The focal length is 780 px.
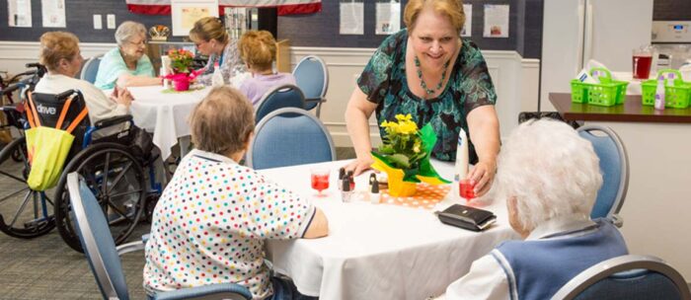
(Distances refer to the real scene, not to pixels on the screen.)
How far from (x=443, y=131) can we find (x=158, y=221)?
1.20 m

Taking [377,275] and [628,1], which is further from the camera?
[628,1]

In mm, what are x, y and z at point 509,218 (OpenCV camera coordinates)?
(395, 165, 1871)

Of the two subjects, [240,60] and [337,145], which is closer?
[240,60]

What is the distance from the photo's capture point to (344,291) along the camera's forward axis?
6.61ft

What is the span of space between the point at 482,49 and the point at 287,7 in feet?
5.54

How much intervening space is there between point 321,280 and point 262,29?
15.1 feet

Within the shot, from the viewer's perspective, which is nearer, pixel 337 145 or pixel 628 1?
pixel 628 1

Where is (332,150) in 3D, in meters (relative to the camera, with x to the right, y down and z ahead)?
(-0.06, 0.00, 3.23)

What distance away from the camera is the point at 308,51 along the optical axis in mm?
6672

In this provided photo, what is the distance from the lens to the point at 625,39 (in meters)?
5.16

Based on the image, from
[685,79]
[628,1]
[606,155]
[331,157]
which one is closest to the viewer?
[606,155]

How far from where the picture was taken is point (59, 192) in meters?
3.85

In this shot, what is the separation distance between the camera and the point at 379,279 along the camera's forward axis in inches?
80.6

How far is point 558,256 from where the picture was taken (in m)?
1.65

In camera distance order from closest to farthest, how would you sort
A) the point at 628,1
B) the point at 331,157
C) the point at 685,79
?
the point at 331,157
the point at 685,79
the point at 628,1

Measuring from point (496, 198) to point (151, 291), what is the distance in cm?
109

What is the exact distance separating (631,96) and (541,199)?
8.63 feet

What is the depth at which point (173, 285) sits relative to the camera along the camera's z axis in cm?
216

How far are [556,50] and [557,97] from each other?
1620 millimetres

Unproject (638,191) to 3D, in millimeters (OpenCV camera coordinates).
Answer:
(1323, 190, 3521)

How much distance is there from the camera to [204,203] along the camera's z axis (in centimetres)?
209

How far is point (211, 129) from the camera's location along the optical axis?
2.16 meters
